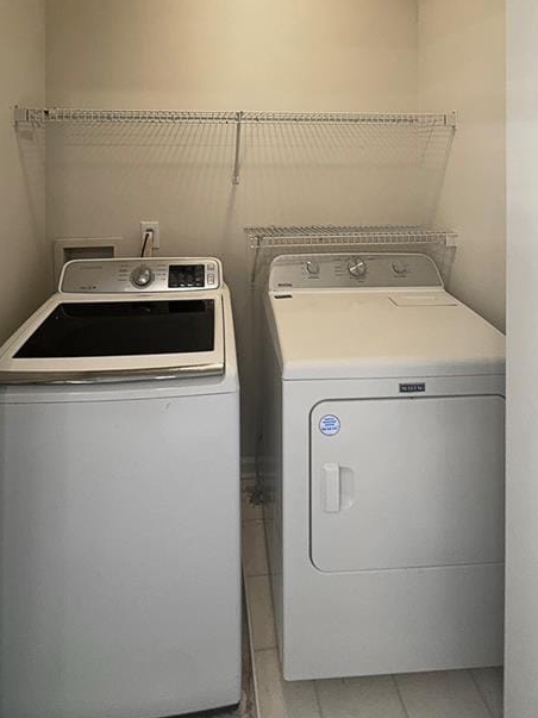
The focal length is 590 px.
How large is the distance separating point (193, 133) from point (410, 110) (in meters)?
0.99

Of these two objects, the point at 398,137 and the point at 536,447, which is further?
the point at 398,137

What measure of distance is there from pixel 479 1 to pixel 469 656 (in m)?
2.12

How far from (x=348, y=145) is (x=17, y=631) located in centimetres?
228

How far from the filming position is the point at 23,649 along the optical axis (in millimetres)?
1484

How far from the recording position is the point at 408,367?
1.55m

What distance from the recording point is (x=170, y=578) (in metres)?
1.51

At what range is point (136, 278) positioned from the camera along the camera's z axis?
232cm

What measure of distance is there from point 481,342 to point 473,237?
70 cm

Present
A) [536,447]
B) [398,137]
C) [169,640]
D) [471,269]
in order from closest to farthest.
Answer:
[536,447], [169,640], [471,269], [398,137]

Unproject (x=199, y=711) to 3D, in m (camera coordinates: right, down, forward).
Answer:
(-0.19, 0.95, 1.59)

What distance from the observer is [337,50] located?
8.70 ft

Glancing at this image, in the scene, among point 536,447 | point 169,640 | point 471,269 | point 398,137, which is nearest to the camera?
point 536,447

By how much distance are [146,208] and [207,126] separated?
45cm

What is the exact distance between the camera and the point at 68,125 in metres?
2.54

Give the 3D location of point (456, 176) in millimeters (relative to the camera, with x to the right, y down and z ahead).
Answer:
(746, -726, 2384)

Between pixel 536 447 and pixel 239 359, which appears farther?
pixel 239 359

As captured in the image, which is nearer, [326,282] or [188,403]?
[188,403]

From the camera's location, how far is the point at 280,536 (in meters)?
1.68

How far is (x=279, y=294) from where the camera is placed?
2.28 metres

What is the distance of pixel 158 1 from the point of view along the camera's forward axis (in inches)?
99.4

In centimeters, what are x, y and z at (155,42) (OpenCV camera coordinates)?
(-49, -136, 254)

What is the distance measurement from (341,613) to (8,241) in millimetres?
1590
